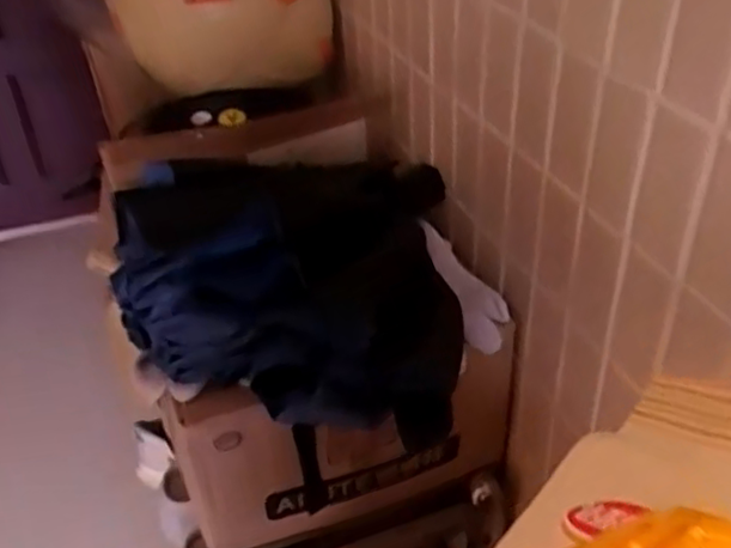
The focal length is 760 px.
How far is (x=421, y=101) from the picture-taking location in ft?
2.50

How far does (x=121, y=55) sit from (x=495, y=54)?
0.49 meters

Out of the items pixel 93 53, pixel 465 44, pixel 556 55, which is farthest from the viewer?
pixel 93 53

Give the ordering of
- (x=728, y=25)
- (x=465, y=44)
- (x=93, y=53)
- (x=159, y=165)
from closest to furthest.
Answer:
(x=728, y=25)
(x=465, y=44)
(x=159, y=165)
(x=93, y=53)

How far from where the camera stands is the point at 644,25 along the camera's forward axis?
0.42 m

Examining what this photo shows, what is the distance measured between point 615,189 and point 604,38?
9.6 centimetres

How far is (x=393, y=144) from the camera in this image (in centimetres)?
80.1

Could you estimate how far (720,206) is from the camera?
0.40 meters

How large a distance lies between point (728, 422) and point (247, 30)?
0.71 m

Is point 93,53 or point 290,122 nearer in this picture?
point 290,122

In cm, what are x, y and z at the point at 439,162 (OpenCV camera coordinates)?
(7.2, -10.8, 72.6)

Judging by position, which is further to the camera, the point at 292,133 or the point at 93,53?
the point at 93,53

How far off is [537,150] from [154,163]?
34.8cm

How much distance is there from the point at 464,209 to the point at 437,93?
0.11m

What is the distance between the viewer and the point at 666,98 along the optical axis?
417 millimetres

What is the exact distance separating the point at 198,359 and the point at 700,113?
0.38 metres

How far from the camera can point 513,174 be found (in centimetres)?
59.8

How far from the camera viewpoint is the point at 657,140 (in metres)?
0.43

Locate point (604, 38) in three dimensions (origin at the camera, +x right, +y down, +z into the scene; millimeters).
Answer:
(146, -143, 453)

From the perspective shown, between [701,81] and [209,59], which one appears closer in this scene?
[701,81]

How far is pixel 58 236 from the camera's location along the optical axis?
245.0 cm

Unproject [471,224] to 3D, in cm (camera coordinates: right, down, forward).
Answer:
(9.9, -4.6, 69.7)

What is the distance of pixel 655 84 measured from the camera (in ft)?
1.39
